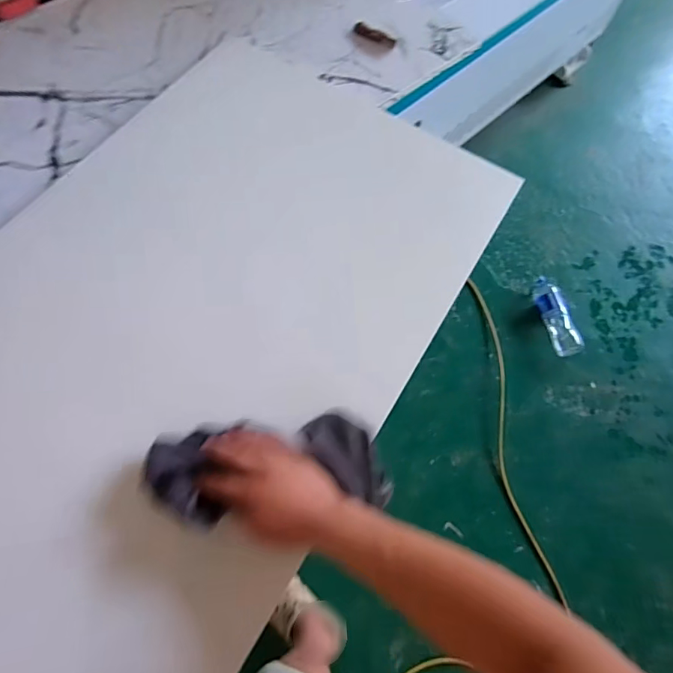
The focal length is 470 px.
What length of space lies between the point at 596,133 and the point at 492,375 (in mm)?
1278

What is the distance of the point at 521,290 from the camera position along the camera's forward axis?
5.545 ft

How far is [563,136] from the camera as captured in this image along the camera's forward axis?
2.06 meters

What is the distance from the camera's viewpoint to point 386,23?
918mm

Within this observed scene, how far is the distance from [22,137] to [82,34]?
0.26 m

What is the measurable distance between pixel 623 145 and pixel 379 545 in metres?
2.20

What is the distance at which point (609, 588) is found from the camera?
136.1 cm

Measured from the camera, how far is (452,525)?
1.39 meters

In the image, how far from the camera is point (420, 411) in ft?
4.99

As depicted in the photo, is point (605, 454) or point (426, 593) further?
point (605, 454)

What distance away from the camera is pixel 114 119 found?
0.79 metres

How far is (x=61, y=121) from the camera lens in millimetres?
783

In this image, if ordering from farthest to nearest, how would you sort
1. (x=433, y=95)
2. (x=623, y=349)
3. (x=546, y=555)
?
(x=623, y=349) > (x=546, y=555) > (x=433, y=95)

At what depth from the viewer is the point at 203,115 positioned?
0.82 metres

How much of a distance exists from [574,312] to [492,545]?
0.87 m

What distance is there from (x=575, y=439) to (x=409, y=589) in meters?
1.30

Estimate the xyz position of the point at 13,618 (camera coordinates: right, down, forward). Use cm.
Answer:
(-58.7, 51.2, 89.1)

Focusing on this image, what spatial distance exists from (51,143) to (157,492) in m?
0.60

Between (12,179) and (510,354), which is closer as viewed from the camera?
(12,179)

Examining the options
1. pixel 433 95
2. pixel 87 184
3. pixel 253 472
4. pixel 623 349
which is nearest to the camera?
pixel 253 472

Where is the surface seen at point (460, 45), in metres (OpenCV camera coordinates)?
(0.248, -0.579, 0.920)

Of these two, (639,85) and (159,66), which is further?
(639,85)

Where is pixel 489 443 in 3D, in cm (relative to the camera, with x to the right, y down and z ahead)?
(48.7, 33.7, 150.3)
